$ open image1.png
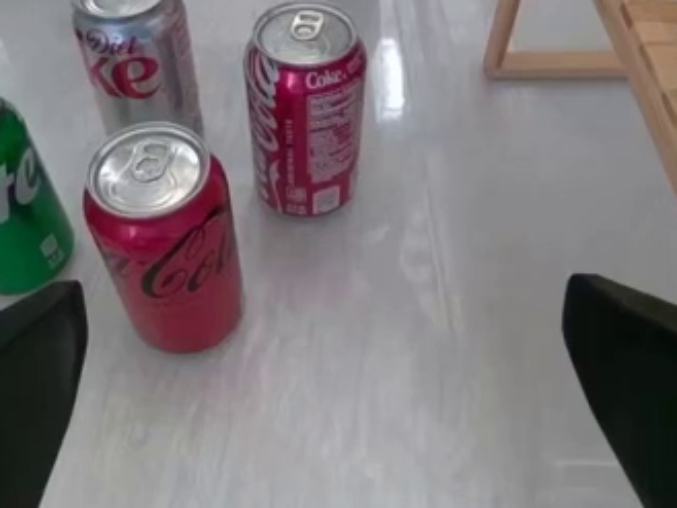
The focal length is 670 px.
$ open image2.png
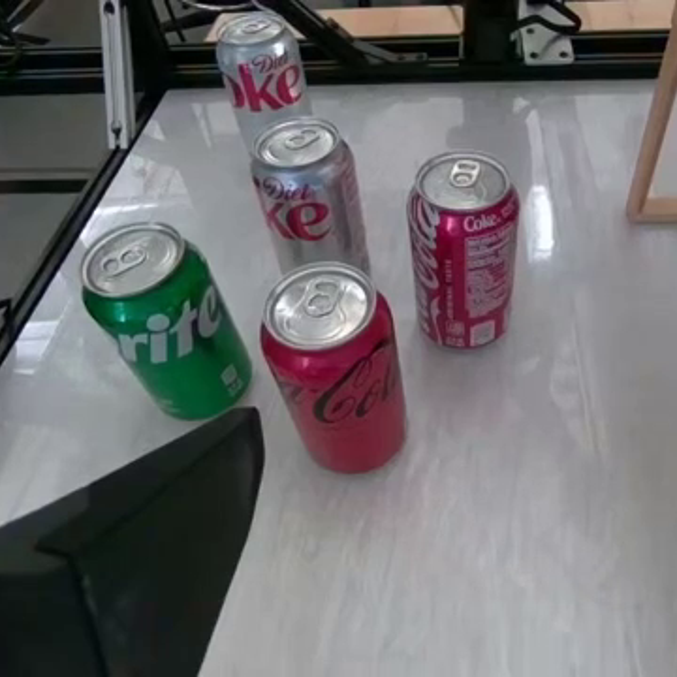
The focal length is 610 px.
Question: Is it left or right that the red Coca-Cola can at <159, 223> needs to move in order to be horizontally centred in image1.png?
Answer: Right.

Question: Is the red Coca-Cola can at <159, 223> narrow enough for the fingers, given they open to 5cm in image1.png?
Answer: No.

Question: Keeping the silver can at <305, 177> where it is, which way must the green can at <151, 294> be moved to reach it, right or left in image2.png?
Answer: Right.

